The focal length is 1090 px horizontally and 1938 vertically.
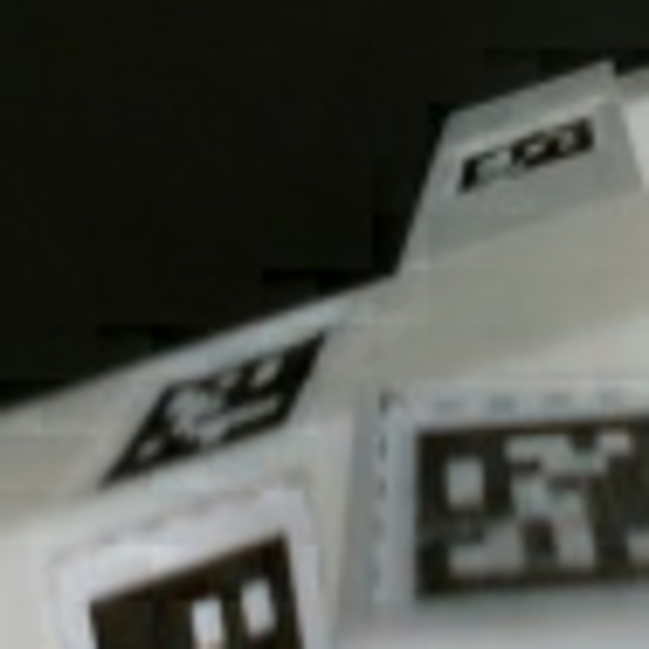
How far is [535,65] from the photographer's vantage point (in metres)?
0.195

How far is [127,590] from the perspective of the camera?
0.380ft

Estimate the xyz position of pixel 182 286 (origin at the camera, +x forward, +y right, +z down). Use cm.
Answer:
(21.5, -2.7, -0.4)

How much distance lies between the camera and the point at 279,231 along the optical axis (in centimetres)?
20.9

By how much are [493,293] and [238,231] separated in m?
0.103

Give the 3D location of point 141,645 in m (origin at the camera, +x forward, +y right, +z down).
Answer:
(0.116, -0.018, 0.018)

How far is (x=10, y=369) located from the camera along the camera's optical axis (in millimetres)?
224

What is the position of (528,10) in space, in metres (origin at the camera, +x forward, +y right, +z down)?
(0.194, 0.037, -0.032)

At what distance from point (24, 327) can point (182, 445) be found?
11.6 centimetres

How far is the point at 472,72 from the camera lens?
197 millimetres

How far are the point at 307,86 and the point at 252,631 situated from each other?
0.101 meters

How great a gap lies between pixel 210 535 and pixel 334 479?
0.013 metres

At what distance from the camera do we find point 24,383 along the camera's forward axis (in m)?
0.224

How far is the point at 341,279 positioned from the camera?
0.208 m

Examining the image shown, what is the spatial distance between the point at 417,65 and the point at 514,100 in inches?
0.76

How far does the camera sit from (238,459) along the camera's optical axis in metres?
0.112

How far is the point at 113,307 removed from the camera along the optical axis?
0.218 metres

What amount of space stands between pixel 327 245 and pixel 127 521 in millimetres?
97
